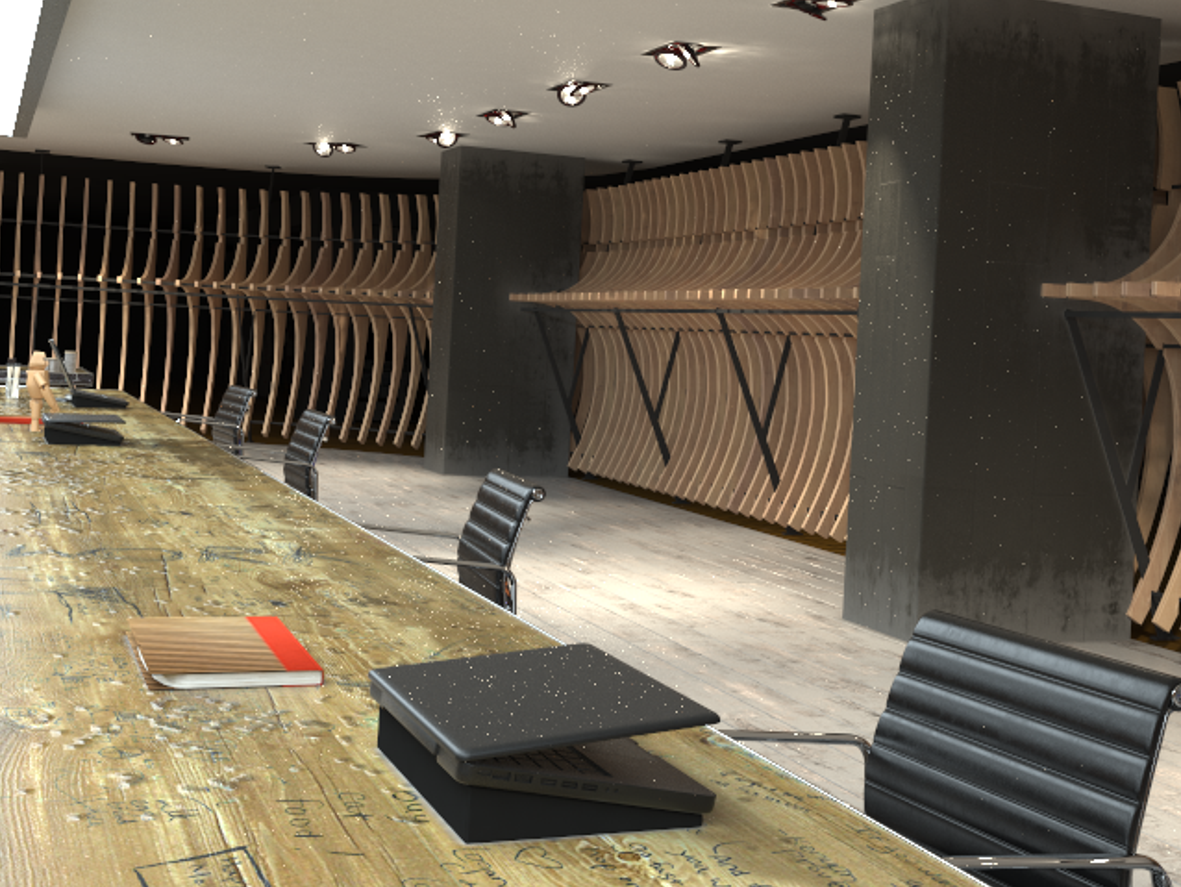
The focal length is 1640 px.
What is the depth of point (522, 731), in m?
1.624
